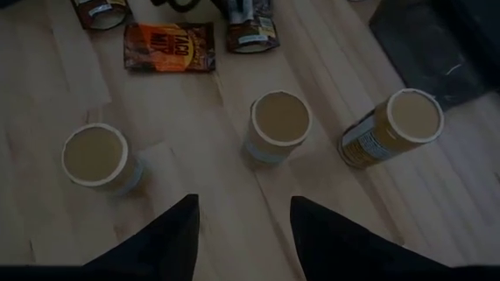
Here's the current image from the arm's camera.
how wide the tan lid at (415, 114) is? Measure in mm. 56
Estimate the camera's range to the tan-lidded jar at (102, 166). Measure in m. 0.246
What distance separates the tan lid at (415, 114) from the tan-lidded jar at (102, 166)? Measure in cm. 29.9
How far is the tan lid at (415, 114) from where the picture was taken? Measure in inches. 10.9
